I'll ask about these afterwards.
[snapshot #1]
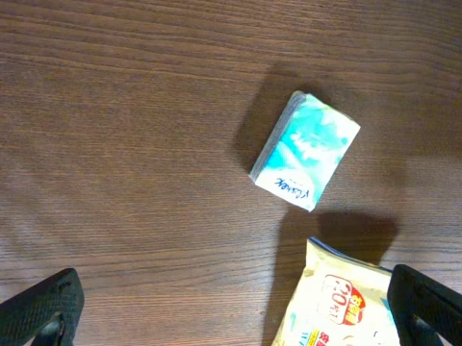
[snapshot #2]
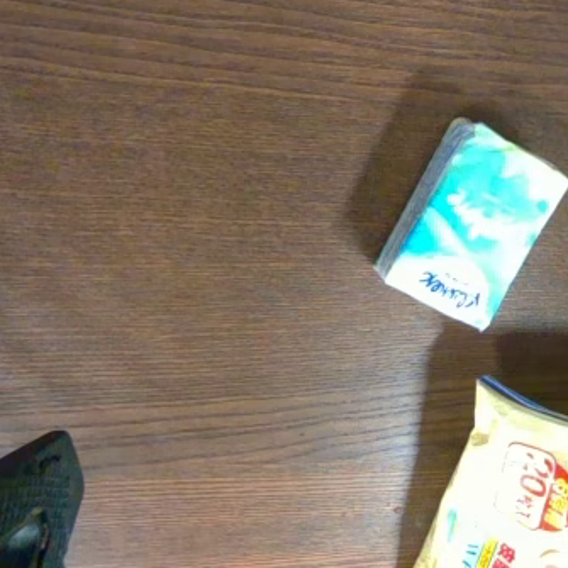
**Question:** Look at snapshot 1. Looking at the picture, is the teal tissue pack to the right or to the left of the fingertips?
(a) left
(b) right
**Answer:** (b) right

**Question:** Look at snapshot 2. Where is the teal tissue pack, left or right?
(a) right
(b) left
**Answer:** (a) right

